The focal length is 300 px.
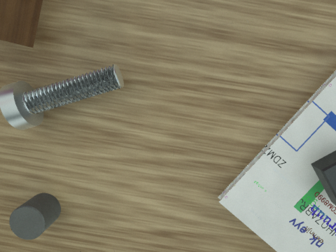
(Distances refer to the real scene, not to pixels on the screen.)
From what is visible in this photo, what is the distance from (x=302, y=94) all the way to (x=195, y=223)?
14.8 centimetres

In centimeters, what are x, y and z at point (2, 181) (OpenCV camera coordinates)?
(-14.9, 5.0, 28.3)

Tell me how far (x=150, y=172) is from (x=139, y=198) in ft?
0.086

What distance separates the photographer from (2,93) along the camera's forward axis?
9.31 inches

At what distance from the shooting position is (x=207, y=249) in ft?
0.902

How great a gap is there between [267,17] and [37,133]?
0.731ft

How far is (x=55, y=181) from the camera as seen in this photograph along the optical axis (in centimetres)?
27.9

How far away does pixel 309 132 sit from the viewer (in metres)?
0.242

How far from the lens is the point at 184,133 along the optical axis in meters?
0.263

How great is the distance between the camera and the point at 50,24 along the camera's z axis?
0.857ft

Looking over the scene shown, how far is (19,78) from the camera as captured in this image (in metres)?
0.269

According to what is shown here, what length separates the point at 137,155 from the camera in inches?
10.60

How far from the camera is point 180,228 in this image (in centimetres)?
27.4

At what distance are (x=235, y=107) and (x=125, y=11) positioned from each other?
12.3 cm

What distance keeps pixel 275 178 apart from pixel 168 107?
0.110 m

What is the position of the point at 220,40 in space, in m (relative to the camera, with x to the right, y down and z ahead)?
(0.044, -0.072, 0.250)

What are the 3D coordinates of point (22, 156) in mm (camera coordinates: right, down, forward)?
(-129, 27, 278)

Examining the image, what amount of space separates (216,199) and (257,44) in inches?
5.50
